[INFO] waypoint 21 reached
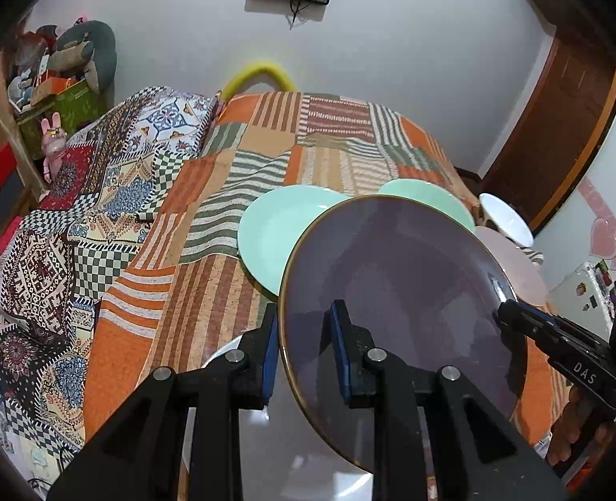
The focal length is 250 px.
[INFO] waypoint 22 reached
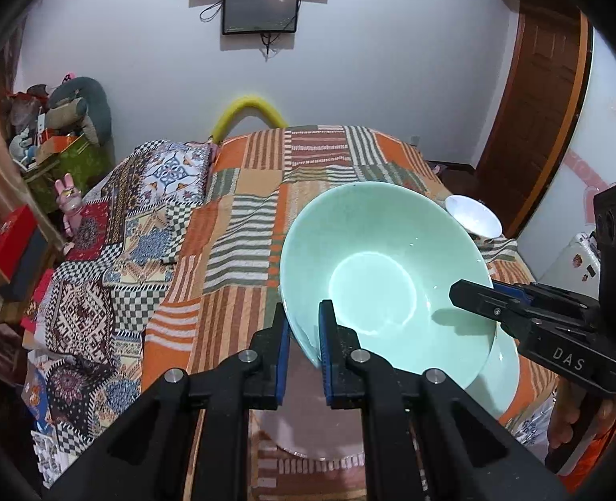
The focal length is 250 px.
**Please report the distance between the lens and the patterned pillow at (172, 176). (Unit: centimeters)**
59.1

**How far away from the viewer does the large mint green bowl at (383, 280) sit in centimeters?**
17.3

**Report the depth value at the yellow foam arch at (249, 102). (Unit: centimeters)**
122.7

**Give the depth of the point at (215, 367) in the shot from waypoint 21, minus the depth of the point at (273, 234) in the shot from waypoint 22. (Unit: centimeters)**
-37.5

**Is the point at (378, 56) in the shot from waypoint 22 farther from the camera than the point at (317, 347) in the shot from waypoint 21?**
yes

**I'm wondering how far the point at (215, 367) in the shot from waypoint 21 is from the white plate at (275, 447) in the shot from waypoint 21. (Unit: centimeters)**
14.0

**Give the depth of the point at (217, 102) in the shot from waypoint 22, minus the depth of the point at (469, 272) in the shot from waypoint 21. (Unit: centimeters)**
101.9

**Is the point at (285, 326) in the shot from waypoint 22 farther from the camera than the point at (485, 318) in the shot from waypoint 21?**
no

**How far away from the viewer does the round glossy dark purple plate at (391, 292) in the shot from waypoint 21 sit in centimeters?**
14.7

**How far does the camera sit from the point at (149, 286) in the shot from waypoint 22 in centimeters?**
45.8

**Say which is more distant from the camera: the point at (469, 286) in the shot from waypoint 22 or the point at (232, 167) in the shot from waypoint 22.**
point at (232, 167) in the shot from waypoint 22

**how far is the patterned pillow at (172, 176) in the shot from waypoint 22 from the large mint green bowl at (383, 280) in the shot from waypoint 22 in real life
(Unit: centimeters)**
64.6

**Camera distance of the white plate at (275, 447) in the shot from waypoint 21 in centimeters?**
14.7

